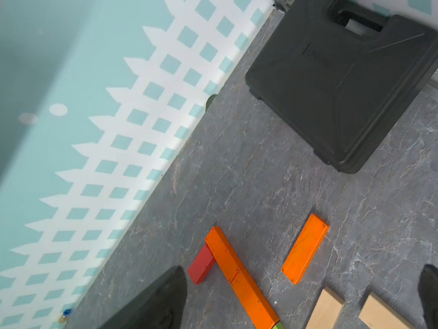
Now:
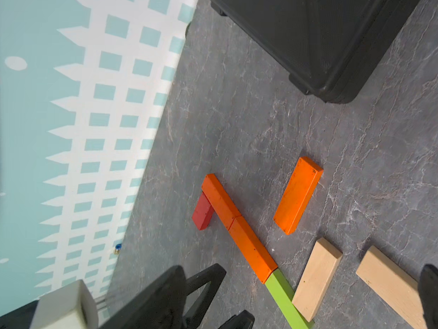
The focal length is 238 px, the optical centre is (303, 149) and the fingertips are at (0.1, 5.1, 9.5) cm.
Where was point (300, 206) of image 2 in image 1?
[309, 257]
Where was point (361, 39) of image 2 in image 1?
[371, 133]
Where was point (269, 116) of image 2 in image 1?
[283, 178]
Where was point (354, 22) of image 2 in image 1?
[367, 122]
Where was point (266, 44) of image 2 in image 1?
[297, 126]
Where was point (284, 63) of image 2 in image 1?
[311, 140]
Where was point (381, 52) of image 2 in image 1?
[379, 141]
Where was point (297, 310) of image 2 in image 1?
out of view
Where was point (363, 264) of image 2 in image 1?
[364, 308]
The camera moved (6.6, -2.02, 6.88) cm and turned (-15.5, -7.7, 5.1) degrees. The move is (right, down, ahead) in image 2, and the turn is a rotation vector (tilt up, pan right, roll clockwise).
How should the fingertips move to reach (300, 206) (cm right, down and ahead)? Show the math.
Same point in image 1: (309, 257)
Lens distortion: small
Without the rotation = (309, 257) rotated by (15.5, 7.7, -5.1) degrees = (346, 185)
Parallax in x = 346 − 300 = 46 px
Pixels from centre = 346 − 303 = 43 px
Depth = (focal length × move right − pixels from centre × move ahead) / parallax = (238 × 6.6 − 43 × 6.88) / 46 = (1570.8 − 295.84) / 46 = 1274.96 / 46 = 27.7 cm
Right of the camera ≈ -0.3 cm
Down from the camera ≈ 6.2 cm
From the fingertips = (right, down, depth) − fingertips = (-0.3, 6.2, 27.7) − (0.1, 5.1, 9.5) = (-0.4, 1.1, 18.2) cm
Would closing now pinch that exact spot? no
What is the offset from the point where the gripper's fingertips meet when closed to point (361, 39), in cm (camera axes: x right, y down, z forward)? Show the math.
Same point in image 1: (371, 133)
Lens distortion: small
Without the rotation = (371, 133) rotated by (15.5, 7.7, -5.1) degrees = (408, 54)
Parallax in x = 408 − 361 = 47 px
Pixels from centre = 408 − 303 = 105 px
Depth = (focal length × move right − pixels from centre × move ahead) / parallax = (238 × 6.6 − 105 × 6.88) / 47 = (1570.8 − 722.4) / 47 = 848.4 / 47 = 18.1 cm
Right of the camera ≈ 4.4 cm
Down from the camera ≈ -7.7 cm
From the fingertips = (right, down, depth) − fingertips = (4.4, -7.7, 18.1) − (0.1, 5.1, 9.5) = (4.3, -12.8, 8.6) cm
Would closing now pinch that exact spot? no
